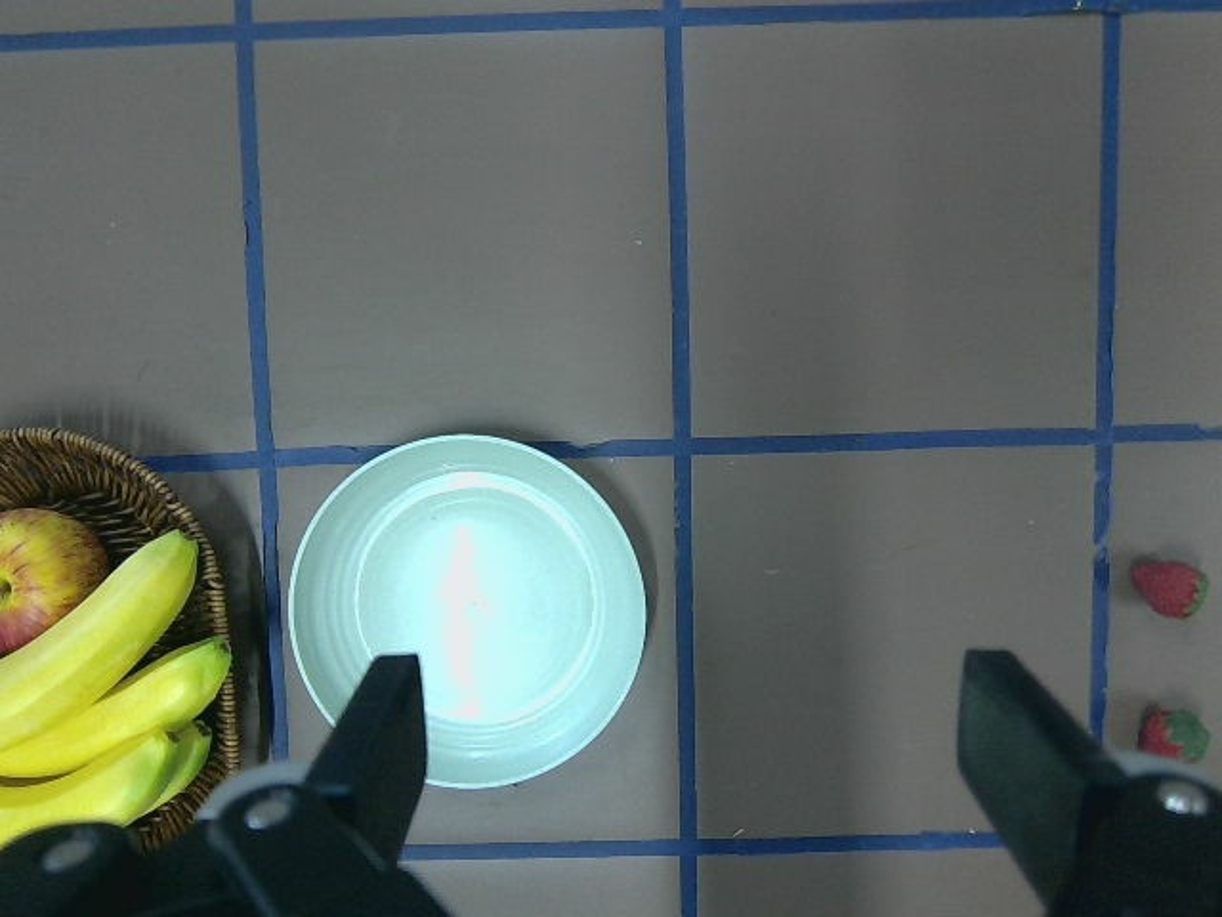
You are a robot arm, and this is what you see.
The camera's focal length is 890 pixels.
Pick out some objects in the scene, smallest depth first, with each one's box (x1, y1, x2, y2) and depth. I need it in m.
1. yellow banana: [0, 529, 199, 749], 0.438 m
2. yellow banana: [0, 732, 179, 846], 0.442 m
3. yellow banana: [0, 636, 231, 778], 0.459 m
4. red apple: [0, 508, 109, 653], 0.460 m
5. yellow banana: [145, 720, 212, 814], 0.474 m
6. red strawberry: [1130, 560, 1209, 619], 0.487 m
7. red strawberry: [1138, 705, 1211, 762], 0.492 m
8. brown wicker basket: [0, 428, 239, 850], 0.506 m
9. light green plate: [288, 436, 645, 787], 0.512 m

